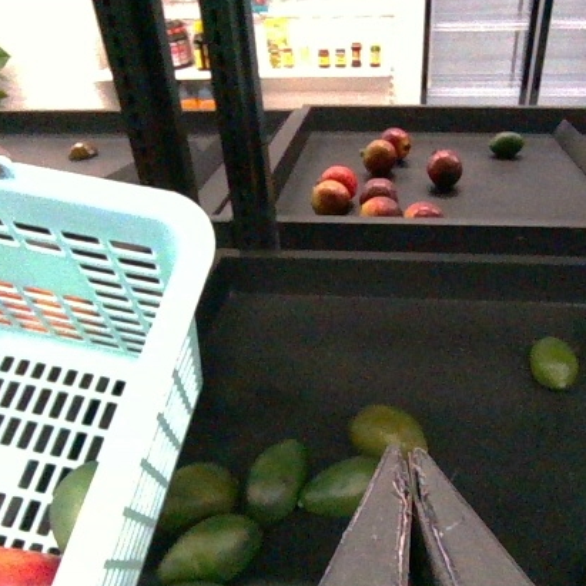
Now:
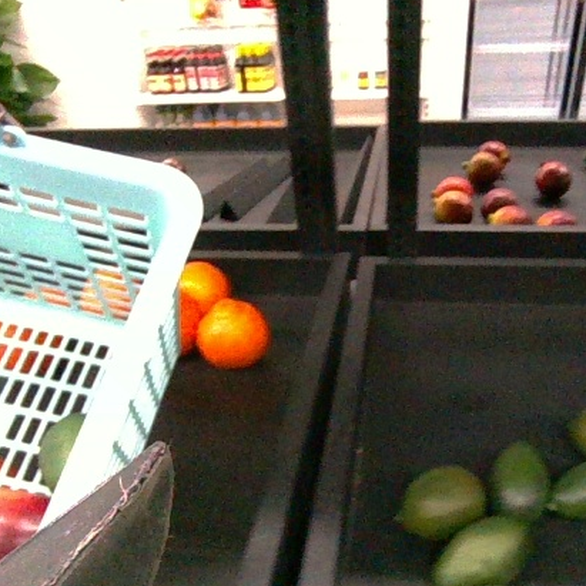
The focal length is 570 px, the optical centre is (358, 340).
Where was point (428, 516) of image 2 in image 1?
hidden
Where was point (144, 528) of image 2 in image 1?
on the gripper
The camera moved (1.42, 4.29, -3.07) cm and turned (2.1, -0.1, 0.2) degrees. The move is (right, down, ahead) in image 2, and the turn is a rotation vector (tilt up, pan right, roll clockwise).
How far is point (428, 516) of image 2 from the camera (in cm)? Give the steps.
In image 1: hidden, so can't triangulate
Estimated depth ≈ 50.5 cm
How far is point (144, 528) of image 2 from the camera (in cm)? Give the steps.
In image 1: it moves with the camera, so can't triangulate
Estimated depth ≈ 8.8 cm
